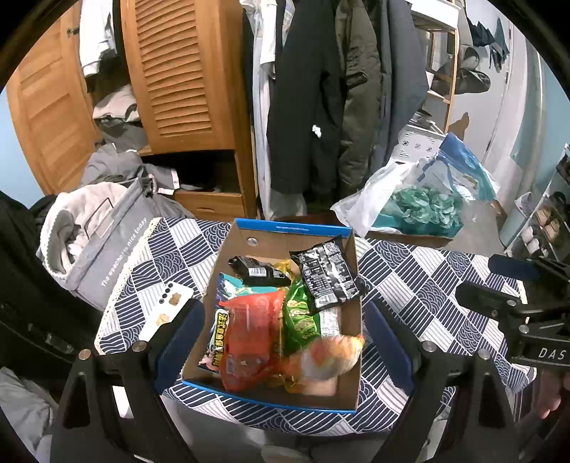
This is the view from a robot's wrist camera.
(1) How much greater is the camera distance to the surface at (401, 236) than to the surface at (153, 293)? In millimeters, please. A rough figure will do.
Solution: about 173 millimeters
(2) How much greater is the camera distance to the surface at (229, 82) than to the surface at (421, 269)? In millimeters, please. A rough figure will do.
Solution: about 83 millimeters
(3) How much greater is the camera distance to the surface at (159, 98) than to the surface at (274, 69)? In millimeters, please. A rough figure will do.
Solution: about 73 millimeters
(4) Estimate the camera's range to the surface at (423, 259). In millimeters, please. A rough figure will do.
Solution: about 441 millimeters
